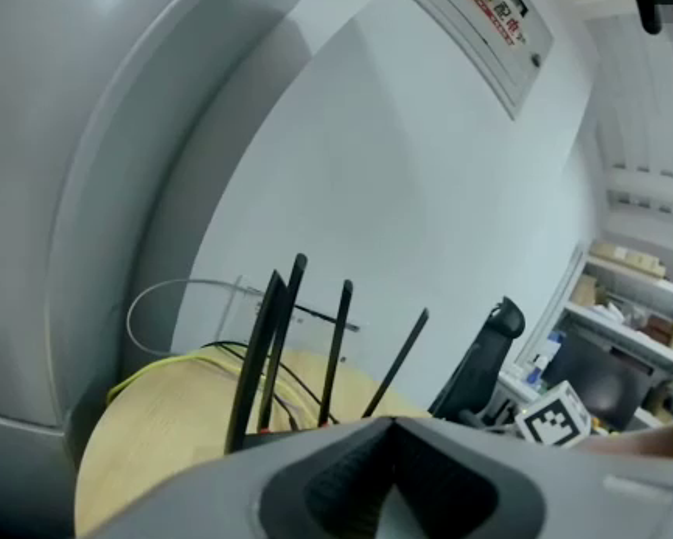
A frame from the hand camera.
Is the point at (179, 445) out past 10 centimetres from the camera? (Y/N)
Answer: Y.
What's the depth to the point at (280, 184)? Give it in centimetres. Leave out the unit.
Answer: 44.7
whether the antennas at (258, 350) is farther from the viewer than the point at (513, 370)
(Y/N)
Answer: N.
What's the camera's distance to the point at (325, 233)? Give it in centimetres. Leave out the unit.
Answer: 49.7
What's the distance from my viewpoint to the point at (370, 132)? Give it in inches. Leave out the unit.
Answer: 18.2
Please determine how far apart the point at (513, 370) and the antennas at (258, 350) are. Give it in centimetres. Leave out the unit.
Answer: 170.5
